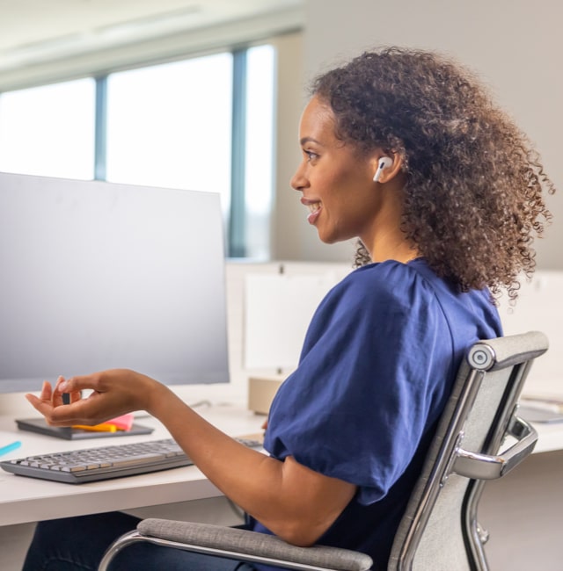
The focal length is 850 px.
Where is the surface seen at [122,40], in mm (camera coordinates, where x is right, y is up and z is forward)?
(-1415, 2184, 7621)

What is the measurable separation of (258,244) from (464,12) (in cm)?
340

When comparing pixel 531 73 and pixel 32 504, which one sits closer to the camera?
pixel 32 504

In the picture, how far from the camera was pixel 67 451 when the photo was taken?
47.7 inches

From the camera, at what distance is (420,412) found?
864 mm

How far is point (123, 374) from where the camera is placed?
98cm

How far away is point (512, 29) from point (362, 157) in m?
2.82

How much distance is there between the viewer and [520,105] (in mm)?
3383

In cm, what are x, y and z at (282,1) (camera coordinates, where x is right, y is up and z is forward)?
(1, 213, 639)

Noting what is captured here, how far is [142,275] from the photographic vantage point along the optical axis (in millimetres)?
1576

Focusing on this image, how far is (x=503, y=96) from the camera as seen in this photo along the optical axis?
349 cm

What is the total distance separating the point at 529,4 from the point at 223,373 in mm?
2437

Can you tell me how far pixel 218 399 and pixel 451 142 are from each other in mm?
1113

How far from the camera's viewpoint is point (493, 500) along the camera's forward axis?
2.06m

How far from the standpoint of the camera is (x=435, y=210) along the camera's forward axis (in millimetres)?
965

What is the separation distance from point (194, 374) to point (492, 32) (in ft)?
8.60

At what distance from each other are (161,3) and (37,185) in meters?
5.56

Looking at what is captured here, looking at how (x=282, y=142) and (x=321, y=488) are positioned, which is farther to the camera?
(x=282, y=142)

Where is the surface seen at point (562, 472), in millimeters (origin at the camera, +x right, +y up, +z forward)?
(697, -463, 2119)

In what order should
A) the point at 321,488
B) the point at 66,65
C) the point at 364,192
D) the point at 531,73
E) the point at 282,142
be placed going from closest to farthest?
the point at 321,488
the point at 364,192
the point at 531,73
the point at 282,142
the point at 66,65

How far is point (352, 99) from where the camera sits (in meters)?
1.01

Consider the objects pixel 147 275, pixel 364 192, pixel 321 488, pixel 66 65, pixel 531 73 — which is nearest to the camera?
pixel 321 488

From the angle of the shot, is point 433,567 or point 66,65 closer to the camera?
point 433,567
